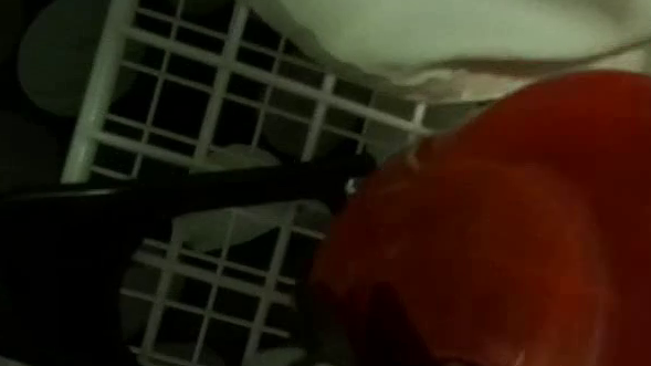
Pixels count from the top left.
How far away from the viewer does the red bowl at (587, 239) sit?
Roughly 21.6 cm
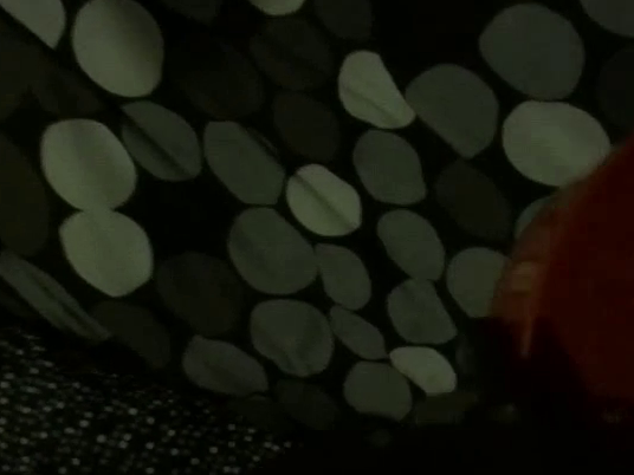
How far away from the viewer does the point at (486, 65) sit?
Roughly 38.2 cm
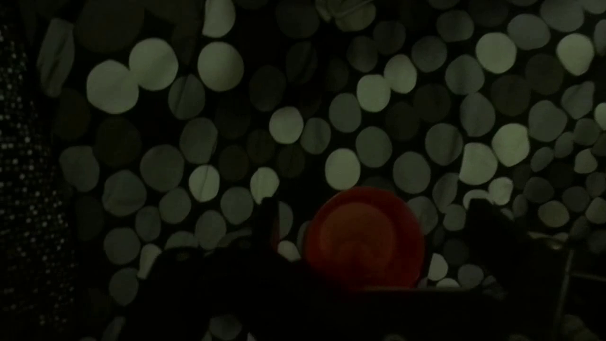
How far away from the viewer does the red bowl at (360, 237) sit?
Roughly 38.7 cm
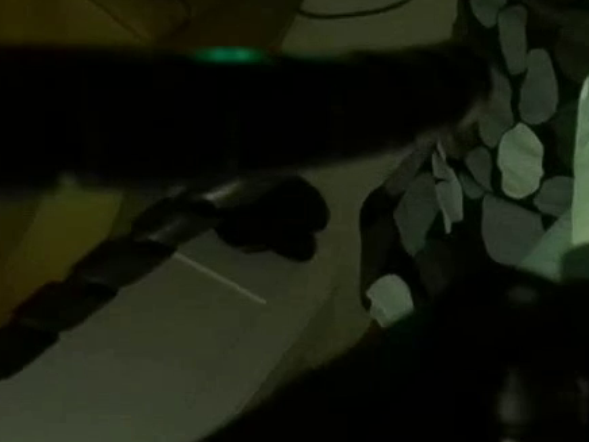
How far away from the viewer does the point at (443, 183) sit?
Roughly 120.4 cm
